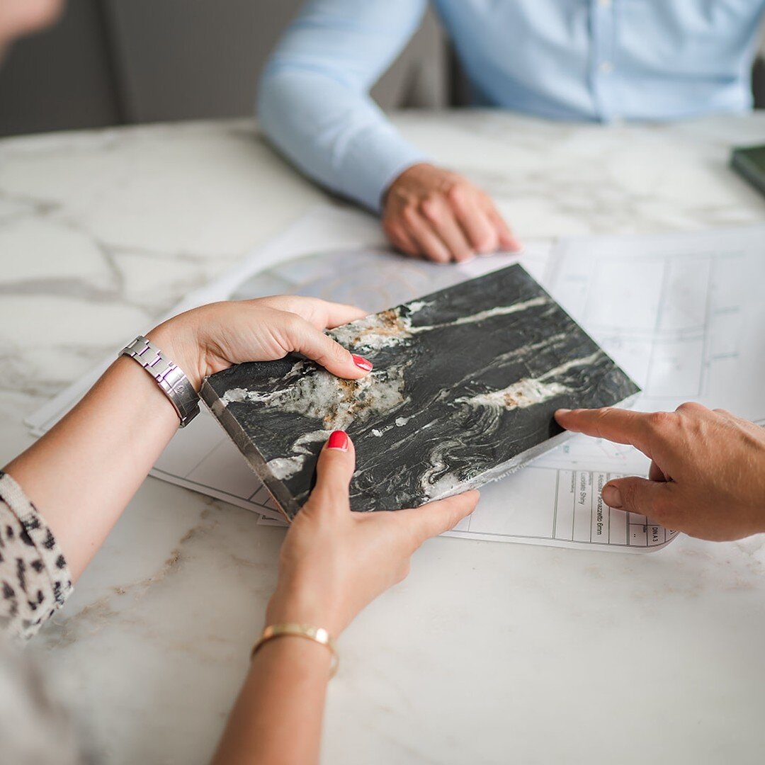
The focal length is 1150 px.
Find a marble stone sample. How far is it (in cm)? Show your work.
Pixel: (422, 396)
Endpoints: (236, 442), (603, 353)
Apparent span = √((603 − 236)² + (442 − 353)²) = 378 px
Actual span ≈ 25.9 cm
Depth = focal length × actual span / apparent span = 1150 × 25.9 / 378 = 78.8 cm
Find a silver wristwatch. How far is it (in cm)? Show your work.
Pixel: (166, 377)
Endpoints: (134, 340), (197, 414)
Apparent span = √((197 − 134)² + (414 − 340)²) = 97 px
Actual span ≈ 6.6 cm
Depth = focal length × actual span / apparent span = 1150 × 6.6 / 97 = 78.2 cm
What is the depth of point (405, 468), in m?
0.747
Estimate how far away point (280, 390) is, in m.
0.771
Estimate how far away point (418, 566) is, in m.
0.748
